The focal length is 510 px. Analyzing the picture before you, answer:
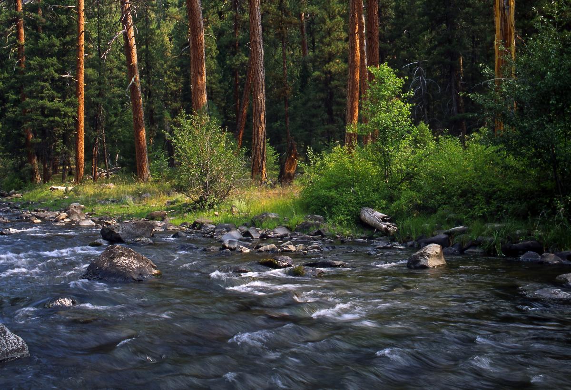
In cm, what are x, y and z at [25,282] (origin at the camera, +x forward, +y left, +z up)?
(837, 426, -144)

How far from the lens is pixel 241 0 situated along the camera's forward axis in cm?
3478

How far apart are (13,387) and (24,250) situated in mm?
7477

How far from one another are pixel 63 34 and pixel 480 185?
105 feet

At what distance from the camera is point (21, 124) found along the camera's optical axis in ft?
113

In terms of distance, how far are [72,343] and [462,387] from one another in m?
4.05

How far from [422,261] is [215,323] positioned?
4196 millimetres

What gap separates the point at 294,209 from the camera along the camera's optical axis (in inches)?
568

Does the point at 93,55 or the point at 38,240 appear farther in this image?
the point at 93,55

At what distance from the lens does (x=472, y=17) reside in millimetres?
32594

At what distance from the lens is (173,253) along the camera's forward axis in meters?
10.8

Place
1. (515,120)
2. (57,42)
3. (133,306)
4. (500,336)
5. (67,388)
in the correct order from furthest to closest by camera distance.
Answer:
(57,42) > (515,120) > (133,306) > (500,336) > (67,388)

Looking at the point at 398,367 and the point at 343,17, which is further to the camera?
the point at 343,17

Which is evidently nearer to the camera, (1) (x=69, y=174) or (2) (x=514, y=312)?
(2) (x=514, y=312)

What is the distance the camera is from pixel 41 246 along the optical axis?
1170 centimetres

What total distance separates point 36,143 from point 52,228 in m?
22.5

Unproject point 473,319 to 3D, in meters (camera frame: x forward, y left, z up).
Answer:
(6.16, -2.27, -1.50)

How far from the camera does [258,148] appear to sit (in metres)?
20.3

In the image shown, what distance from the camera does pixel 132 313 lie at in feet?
21.9

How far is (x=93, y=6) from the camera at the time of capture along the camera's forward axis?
25109mm

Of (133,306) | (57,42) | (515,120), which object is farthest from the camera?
(57,42)

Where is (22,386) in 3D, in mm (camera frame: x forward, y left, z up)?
(4512, 2328, -1696)

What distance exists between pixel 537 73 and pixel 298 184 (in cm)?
822
